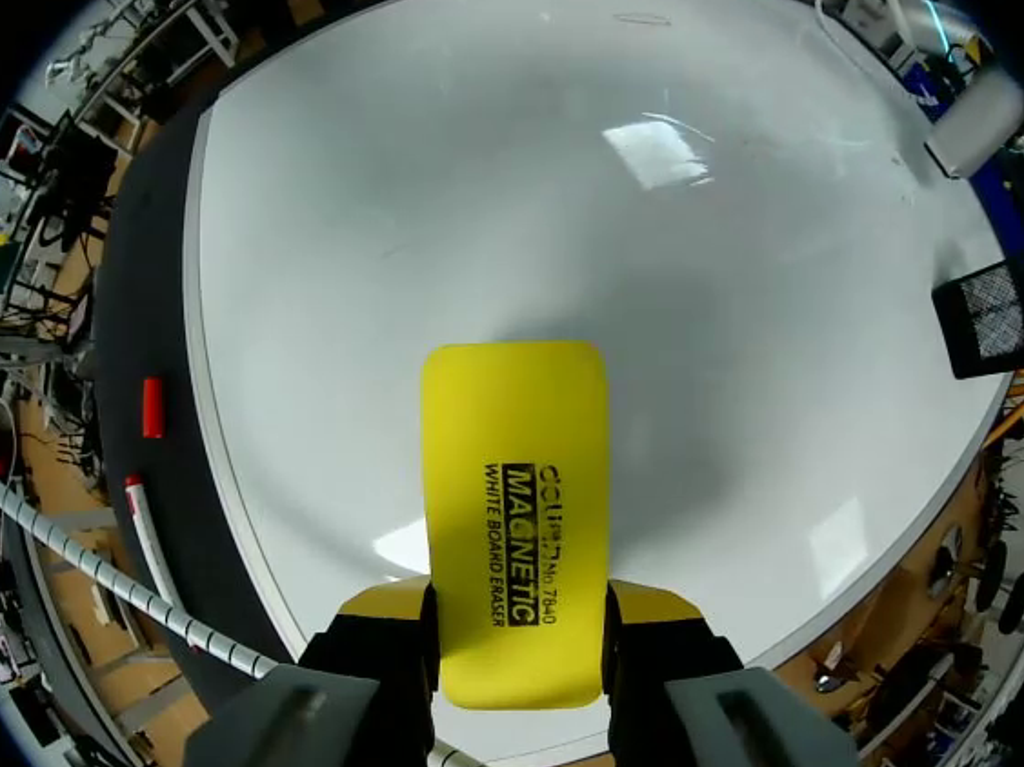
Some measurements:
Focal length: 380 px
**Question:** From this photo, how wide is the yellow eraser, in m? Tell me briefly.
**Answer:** Just about 0.043 m.

